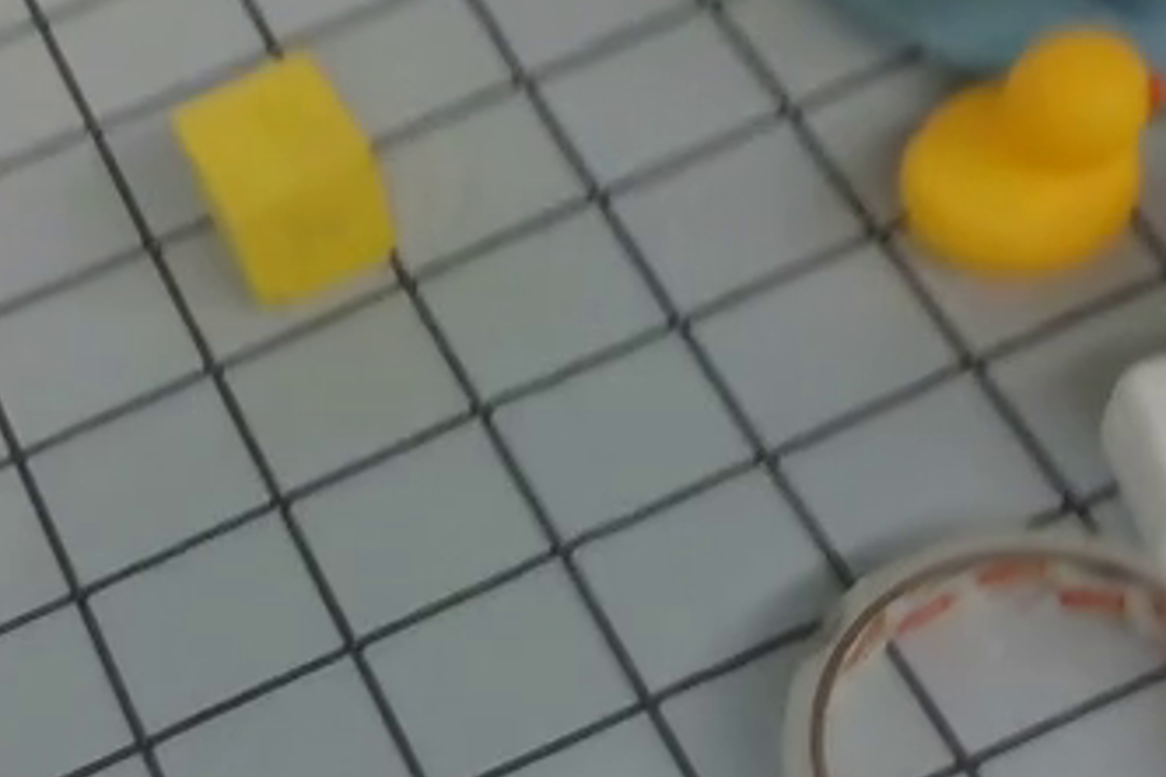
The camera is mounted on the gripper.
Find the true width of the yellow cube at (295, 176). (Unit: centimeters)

Around 3.8 centimeters across.

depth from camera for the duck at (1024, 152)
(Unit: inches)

Close to 17.5 inches.

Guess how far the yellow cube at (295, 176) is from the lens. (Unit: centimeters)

Approximately 46.6 centimeters.

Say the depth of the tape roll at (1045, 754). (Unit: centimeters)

Maybe 40.6 centimeters.

